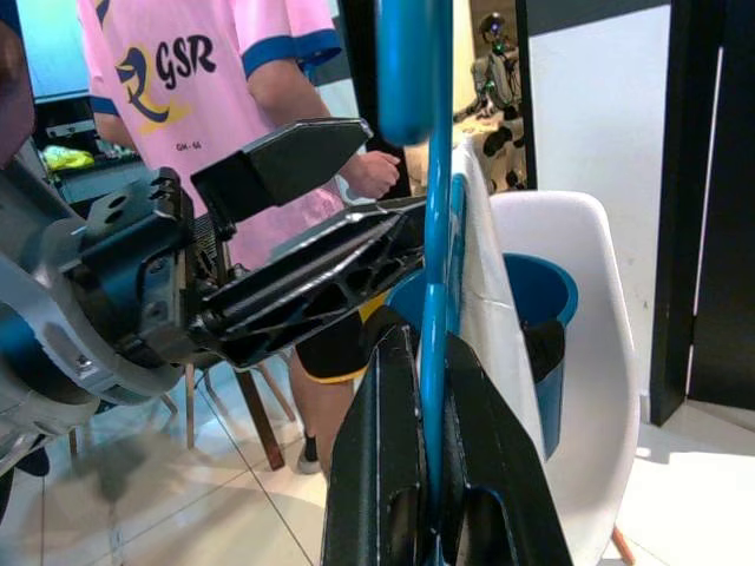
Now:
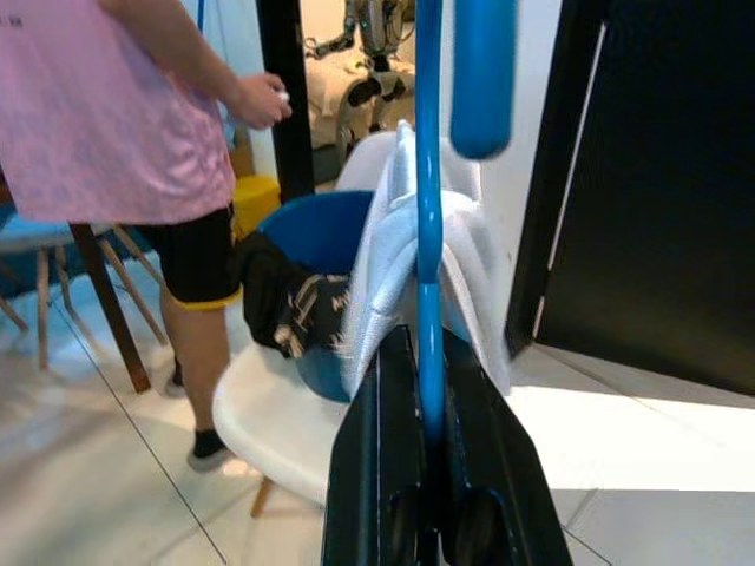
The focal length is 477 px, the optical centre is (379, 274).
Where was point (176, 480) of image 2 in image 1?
[314, 560]
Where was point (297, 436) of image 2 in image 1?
hidden
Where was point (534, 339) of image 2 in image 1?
[687, 395]
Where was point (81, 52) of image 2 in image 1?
hidden
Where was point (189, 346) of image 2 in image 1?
[320, 419]
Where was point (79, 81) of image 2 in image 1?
hidden
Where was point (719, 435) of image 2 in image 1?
out of view
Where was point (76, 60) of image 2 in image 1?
hidden
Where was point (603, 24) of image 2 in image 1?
[719, 47]
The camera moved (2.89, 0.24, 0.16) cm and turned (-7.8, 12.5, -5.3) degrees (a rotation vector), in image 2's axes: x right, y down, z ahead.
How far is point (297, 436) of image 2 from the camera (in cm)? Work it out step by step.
In image 1: hidden, so can't triangulate
Depth by eye ≈ 66.4 cm
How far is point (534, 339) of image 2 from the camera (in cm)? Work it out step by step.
In image 1: (687, 395)
Lens distortion: small
With the camera's turn undone = (687, 395) rotated by (7.8, -12.5, 5.3) degrees = (543, 339)
Disparity in x = 543 - 534 = 9 px, too small to triangulate
Depth by eye ≈ 138.8 cm
